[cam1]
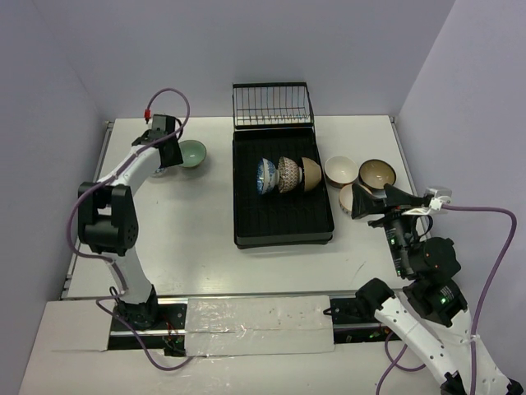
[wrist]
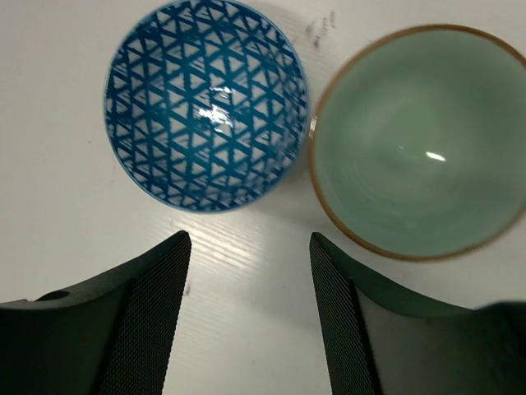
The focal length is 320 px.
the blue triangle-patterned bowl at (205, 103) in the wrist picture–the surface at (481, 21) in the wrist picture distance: 19 centimetres
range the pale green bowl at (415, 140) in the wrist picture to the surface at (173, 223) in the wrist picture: 18 centimetres
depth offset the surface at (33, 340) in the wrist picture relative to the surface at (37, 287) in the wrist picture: -22 centimetres
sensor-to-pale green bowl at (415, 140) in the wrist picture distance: 20 centimetres
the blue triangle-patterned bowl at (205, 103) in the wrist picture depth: 22 centimetres
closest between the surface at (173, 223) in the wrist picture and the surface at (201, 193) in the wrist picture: The surface at (201, 193) in the wrist picture
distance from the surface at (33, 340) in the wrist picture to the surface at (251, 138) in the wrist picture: 18 centimetres
